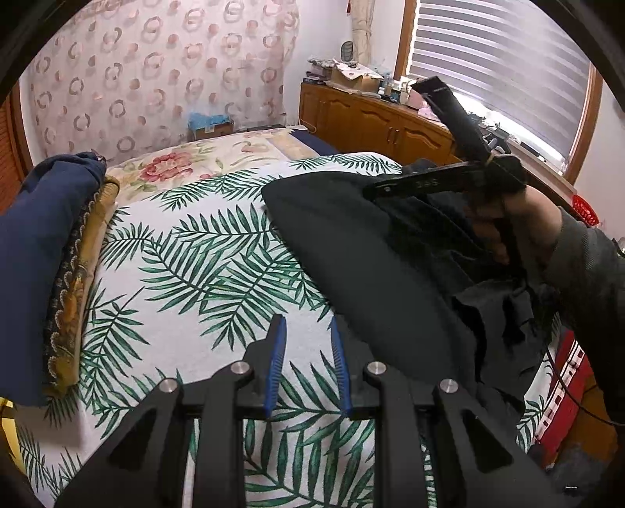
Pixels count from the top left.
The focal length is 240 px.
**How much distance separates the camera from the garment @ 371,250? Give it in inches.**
About 9.4 inches

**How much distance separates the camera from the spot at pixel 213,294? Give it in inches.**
About 7.8 inches

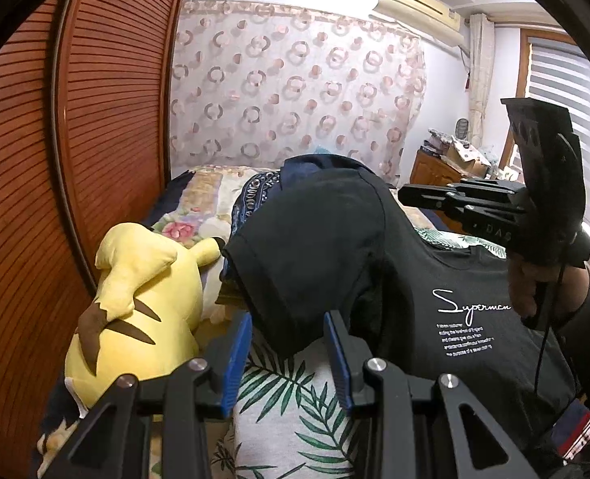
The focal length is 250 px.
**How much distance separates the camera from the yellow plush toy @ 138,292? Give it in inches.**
About 13.8 inches

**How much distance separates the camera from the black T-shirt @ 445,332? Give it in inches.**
About 9.7 inches

